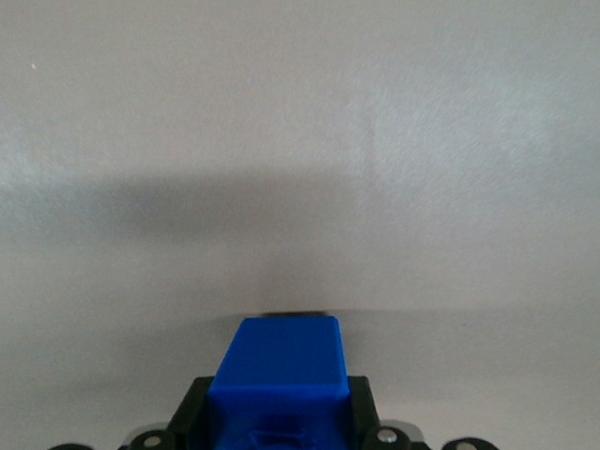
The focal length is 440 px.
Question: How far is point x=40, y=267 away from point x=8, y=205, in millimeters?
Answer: That's roughly 33 millimeters.

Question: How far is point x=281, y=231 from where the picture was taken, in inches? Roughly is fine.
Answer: About 8 inches.

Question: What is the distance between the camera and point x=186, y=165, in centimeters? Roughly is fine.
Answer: Maybe 21 centimeters.

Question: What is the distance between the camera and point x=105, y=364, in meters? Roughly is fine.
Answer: Looks like 0.22 meters.

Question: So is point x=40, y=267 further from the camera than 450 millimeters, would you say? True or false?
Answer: false

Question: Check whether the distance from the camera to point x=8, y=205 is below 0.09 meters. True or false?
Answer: false

